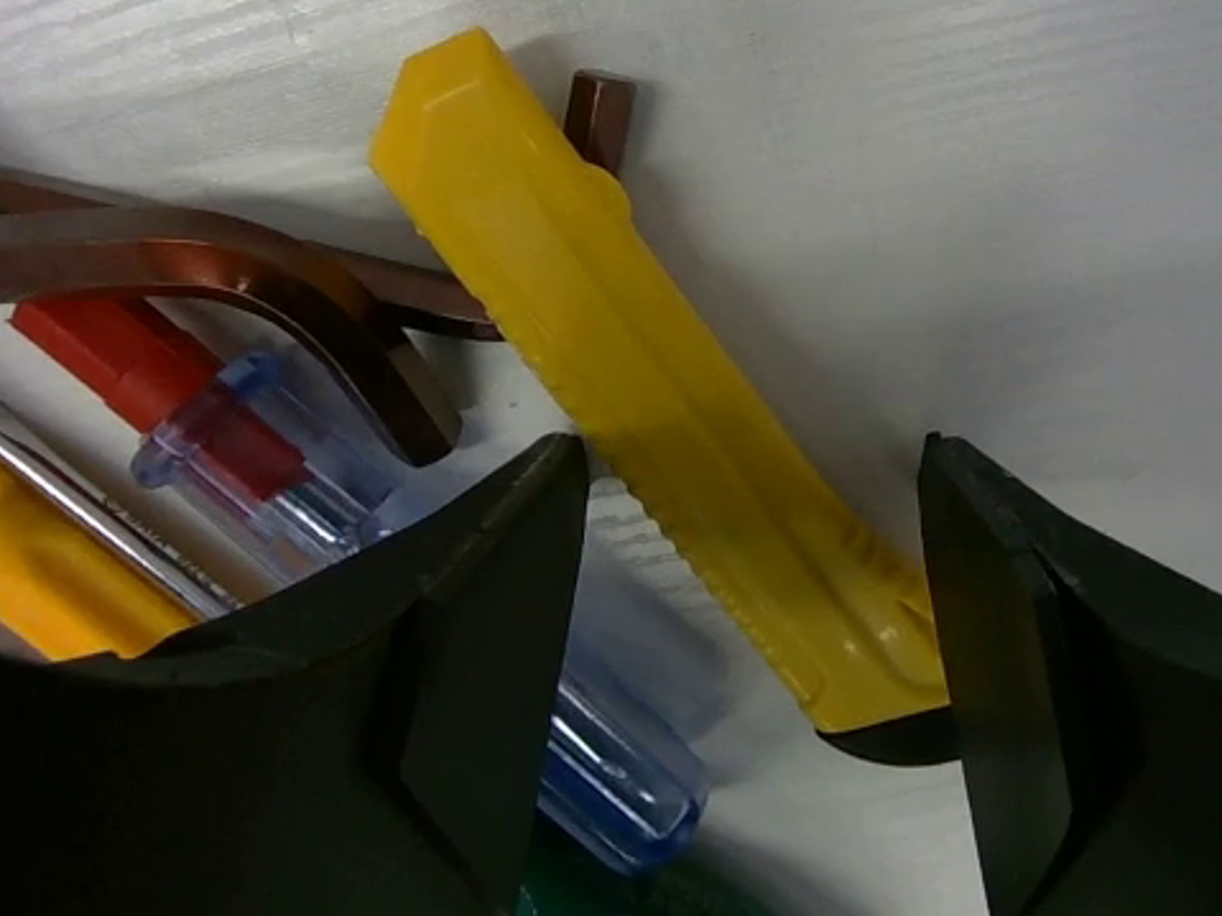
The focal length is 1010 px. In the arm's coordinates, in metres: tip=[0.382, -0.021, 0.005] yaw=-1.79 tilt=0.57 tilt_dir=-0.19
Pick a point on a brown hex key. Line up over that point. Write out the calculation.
Brown hex key: pixel (325, 276)
Going straight down, the gripper lands at: (749, 457)
Gap right in the picture ≈ -0.053 m
Gap up in the picture ≈ 0.031 m
Picture right, in the arm's axes = (cos(yaw), sin(yaw)) = (cos(-1.79), sin(-1.79)) = (-0.217, -0.976)
Picture up, in the arm's axes = (-sin(yaw), cos(yaw)) = (0.976, -0.217)
Move = gap right × picture right + gap up × picture up = -0.053 × (-0.217, -0.976) + 0.031 × (0.976, -0.217) = (0.042, 0.045) m
Target = tip + move = (0.382, -0.021) + (0.042, 0.045) = (0.424, 0.024) m
Length of the move = √(0.042² + 0.045²) = 0.062 m
Already lined up (within 0.02 m)? 0.062 ≥ 0.02, so no
